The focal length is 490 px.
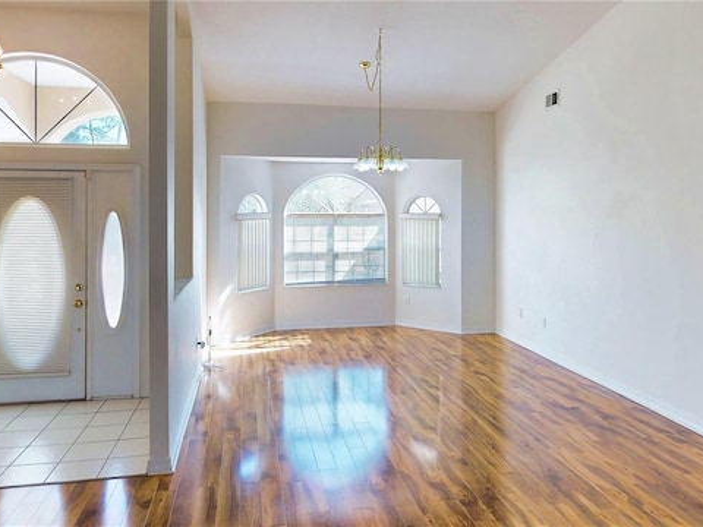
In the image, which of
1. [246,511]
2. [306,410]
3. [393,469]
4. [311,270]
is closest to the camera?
[246,511]

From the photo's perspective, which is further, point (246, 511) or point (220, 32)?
point (220, 32)

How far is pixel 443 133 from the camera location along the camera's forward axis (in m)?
6.86

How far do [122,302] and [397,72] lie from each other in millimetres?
3918

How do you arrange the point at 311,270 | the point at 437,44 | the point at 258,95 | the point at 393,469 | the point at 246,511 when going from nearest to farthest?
the point at 246,511, the point at 393,469, the point at 437,44, the point at 258,95, the point at 311,270

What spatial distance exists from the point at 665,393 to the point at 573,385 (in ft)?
2.79

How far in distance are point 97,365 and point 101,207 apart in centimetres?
142

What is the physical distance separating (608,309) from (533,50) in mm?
2875

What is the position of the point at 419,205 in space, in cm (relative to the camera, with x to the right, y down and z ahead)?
(104, -89, 758)

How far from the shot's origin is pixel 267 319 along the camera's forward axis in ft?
23.7

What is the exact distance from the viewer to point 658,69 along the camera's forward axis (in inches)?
165

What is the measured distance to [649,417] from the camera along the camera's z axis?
4.05 metres

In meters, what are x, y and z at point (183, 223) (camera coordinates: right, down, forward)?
(-1.47, -0.35, 4.20)

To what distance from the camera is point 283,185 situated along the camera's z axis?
734cm

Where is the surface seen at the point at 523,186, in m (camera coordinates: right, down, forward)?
(2.20, -0.99, 6.34)

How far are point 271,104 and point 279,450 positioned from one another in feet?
14.9

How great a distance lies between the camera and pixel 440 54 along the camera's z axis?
211 inches

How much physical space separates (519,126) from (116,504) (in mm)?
5979

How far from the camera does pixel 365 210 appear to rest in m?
7.80

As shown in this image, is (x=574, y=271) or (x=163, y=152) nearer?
(x=163, y=152)

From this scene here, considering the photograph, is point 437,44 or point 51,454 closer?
point 51,454

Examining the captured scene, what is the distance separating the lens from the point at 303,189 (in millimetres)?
7508

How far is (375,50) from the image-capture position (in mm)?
5194
